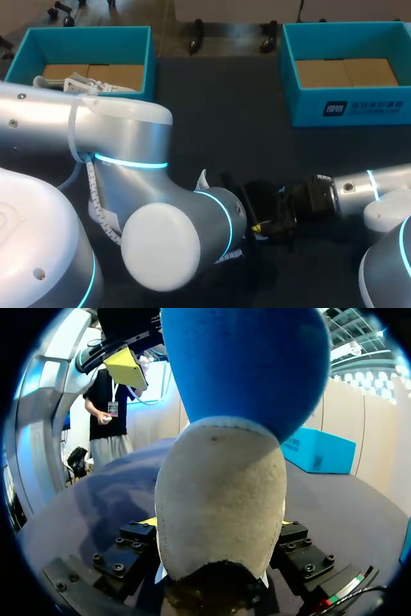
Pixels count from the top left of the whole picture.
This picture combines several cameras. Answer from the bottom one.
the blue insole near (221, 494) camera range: 0.05 metres
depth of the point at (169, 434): 1.92 metres
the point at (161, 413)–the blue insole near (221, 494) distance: 2.09 metres
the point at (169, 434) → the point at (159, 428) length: 0.19 metres
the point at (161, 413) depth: 1.81 metres
